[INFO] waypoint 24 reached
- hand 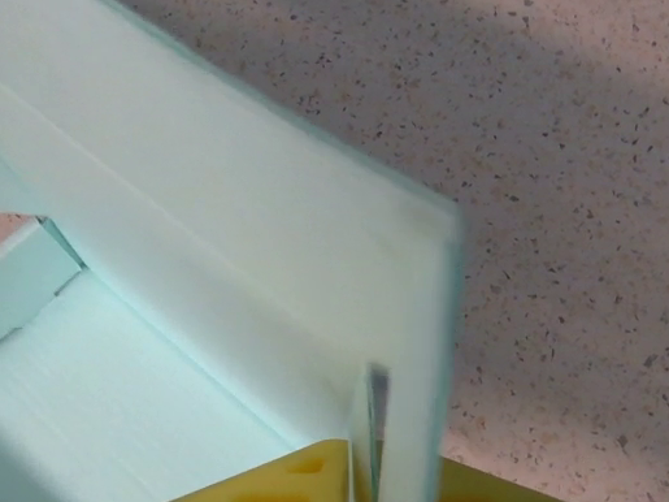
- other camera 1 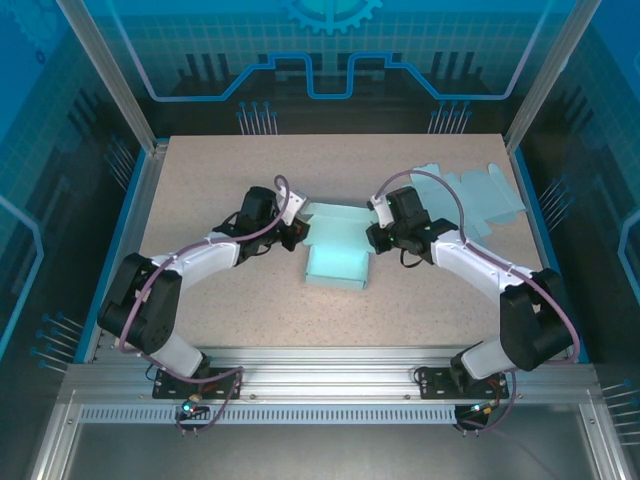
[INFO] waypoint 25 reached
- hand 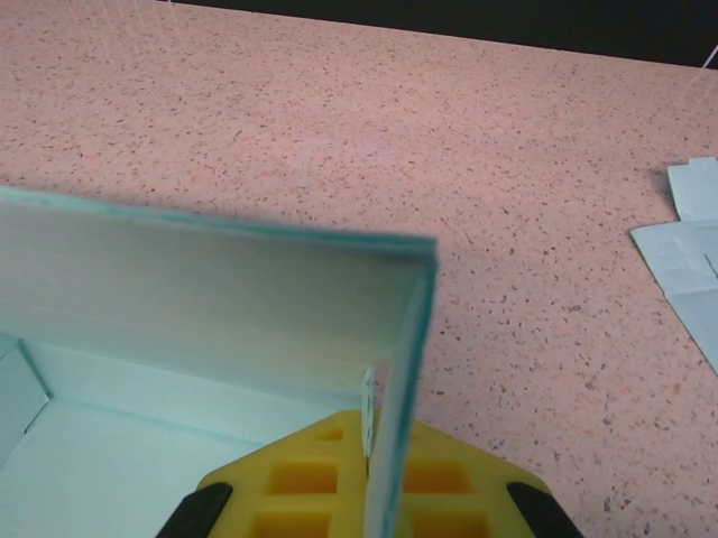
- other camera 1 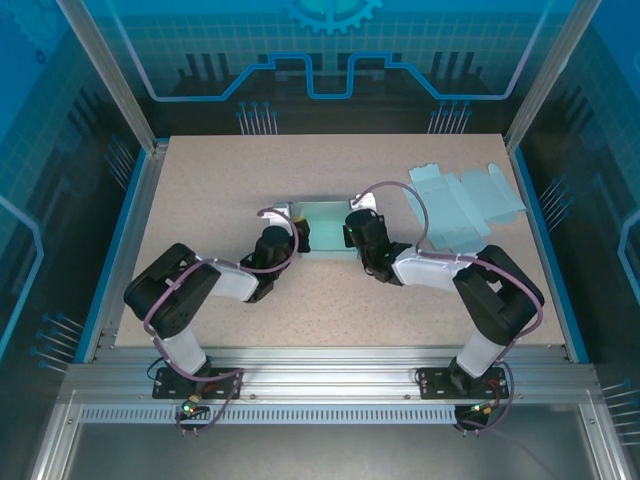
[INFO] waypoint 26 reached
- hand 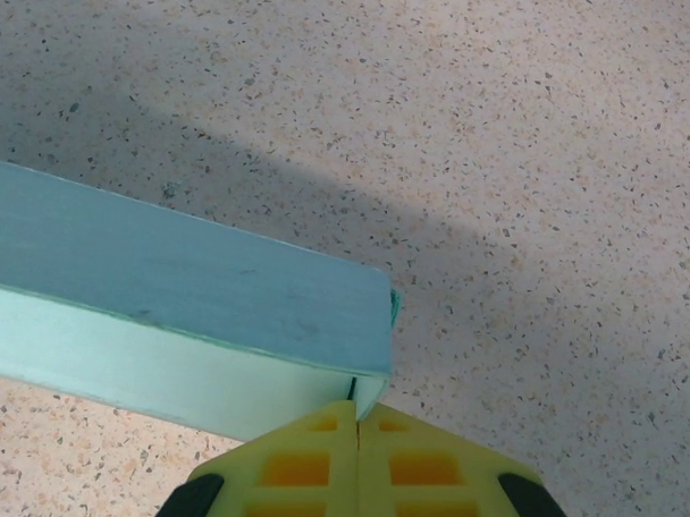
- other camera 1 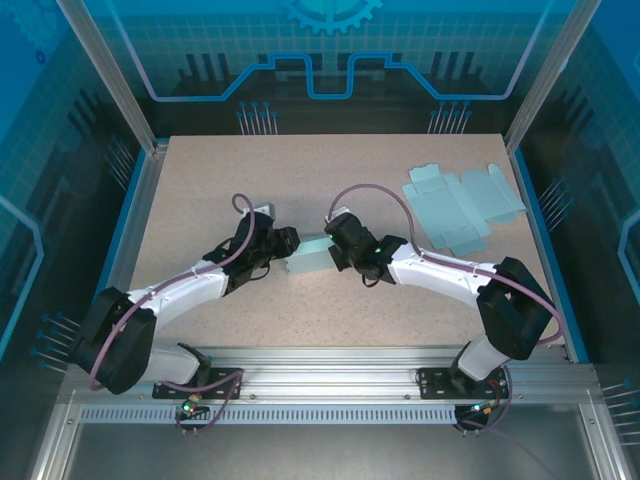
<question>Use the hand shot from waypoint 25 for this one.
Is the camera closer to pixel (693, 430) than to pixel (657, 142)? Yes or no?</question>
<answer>Yes</answer>
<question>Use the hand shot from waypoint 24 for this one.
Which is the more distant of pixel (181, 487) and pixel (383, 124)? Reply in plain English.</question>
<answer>Of pixel (181, 487) and pixel (383, 124), the one sitting further away is pixel (383, 124).</answer>
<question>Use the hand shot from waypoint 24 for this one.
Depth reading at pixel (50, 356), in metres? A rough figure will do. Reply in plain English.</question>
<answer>Pixel (50, 356) appears at a camera distance of 0.21m.</answer>
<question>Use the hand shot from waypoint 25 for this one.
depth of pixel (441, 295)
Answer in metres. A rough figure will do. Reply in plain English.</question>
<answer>The distance between the camera and pixel (441, 295) comes out to 0.24m.</answer>
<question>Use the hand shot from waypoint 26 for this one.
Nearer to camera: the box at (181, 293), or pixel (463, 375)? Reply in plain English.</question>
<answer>The box at (181, 293) and pixel (463, 375) differ in depth, and the closer of them is the box at (181, 293).</answer>
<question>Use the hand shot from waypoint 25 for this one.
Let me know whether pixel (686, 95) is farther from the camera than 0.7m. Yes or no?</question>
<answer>No</answer>
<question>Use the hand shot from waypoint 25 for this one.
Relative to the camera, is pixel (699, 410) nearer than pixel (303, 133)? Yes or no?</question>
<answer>Yes</answer>
